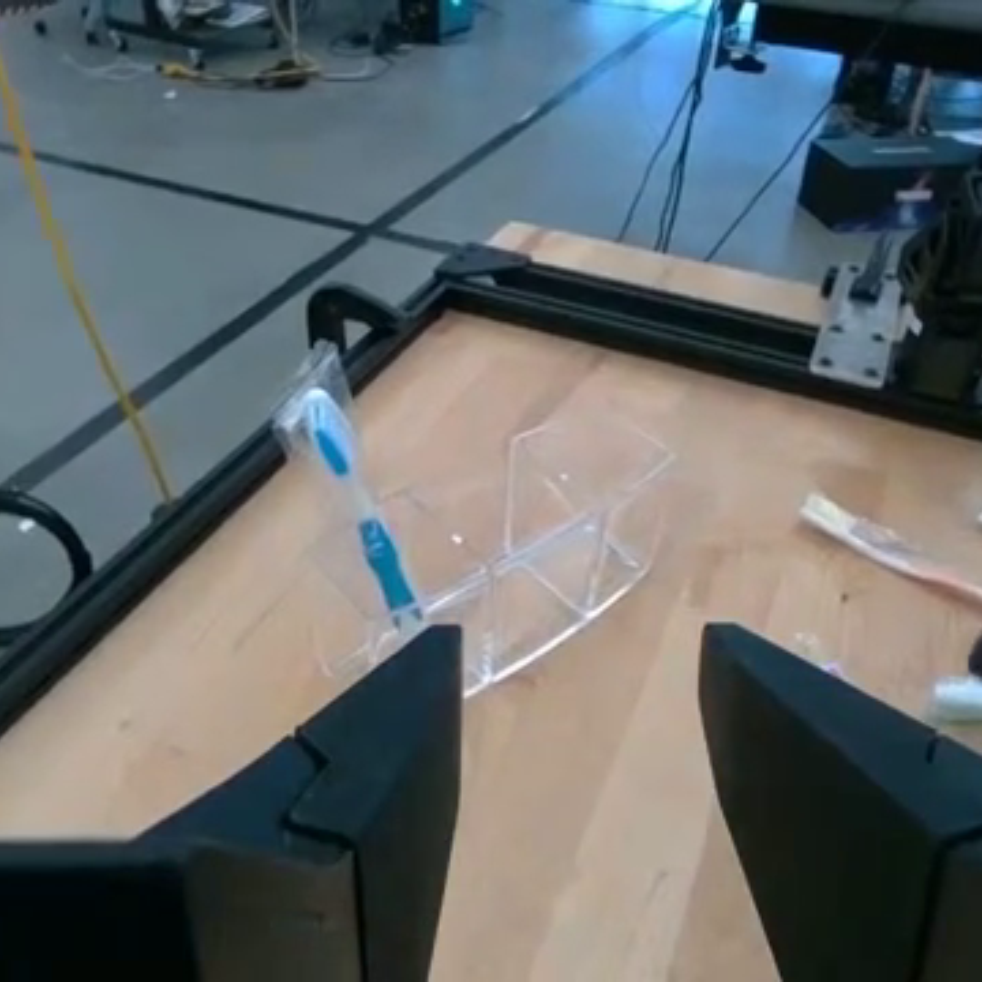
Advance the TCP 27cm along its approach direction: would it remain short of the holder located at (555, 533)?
yes
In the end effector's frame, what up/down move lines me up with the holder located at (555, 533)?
down 13.4cm
